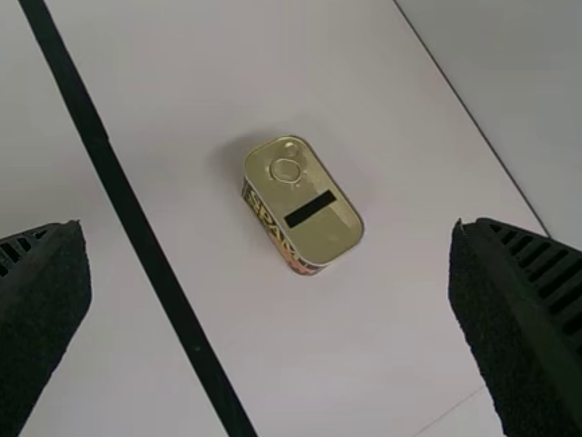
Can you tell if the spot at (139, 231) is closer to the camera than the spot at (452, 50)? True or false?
True.
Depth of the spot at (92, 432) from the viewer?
~0.361 meters.
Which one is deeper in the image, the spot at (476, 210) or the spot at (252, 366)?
The spot at (476, 210).
